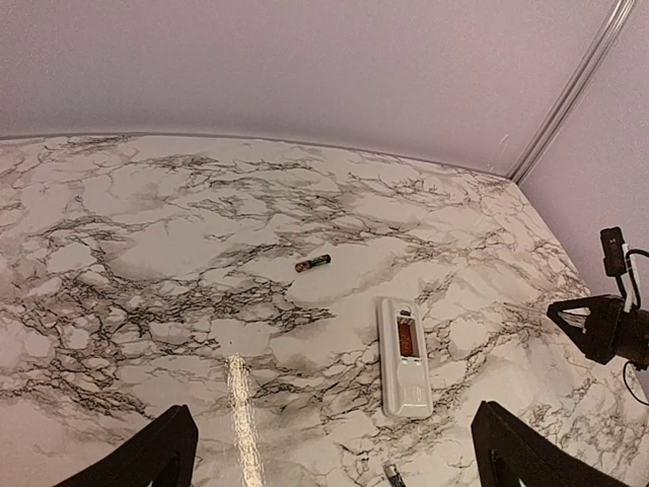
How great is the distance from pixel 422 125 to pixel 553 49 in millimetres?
342

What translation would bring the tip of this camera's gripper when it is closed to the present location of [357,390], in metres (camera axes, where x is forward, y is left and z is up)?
(0.210, -0.024, -0.077)

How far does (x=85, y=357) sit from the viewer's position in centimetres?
23.9

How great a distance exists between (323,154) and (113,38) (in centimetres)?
38.6

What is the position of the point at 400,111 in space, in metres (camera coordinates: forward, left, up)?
(0.584, -0.127, 0.256)

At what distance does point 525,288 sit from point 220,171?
493 millimetres

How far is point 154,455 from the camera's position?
0.068 metres

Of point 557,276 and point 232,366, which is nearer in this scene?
point 232,366

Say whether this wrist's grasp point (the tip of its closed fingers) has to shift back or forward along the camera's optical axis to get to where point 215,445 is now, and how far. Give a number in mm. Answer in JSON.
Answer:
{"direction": "forward", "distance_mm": 140}

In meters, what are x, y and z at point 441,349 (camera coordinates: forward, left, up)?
(0.361, -0.125, -0.111)

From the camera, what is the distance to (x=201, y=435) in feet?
0.769

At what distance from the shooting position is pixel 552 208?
27.30 inches

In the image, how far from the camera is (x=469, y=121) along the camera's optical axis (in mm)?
628

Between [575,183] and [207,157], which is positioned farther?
[575,183]

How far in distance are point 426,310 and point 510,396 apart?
15.0cm

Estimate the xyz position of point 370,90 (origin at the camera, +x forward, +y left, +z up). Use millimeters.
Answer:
(540, -68, 273)

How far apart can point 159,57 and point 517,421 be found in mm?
554

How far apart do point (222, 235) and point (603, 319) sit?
1.425ft

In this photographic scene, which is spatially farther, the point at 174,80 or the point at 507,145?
the point at 507,145

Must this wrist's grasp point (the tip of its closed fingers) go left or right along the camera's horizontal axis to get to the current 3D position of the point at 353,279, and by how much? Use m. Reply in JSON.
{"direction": "right", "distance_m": 0.025}

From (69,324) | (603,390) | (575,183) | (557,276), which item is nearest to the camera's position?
(69,324)

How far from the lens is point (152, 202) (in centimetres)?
37.7

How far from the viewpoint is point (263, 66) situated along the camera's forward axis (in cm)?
46.3

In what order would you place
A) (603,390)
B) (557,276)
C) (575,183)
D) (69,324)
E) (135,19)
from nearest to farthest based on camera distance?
(69,324) → (135,19) → (603,390) → (557,276) → (575,183)

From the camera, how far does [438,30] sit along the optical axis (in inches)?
18.46

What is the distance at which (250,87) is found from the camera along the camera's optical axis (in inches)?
19.13

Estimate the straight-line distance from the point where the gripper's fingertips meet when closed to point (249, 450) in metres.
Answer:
0.193
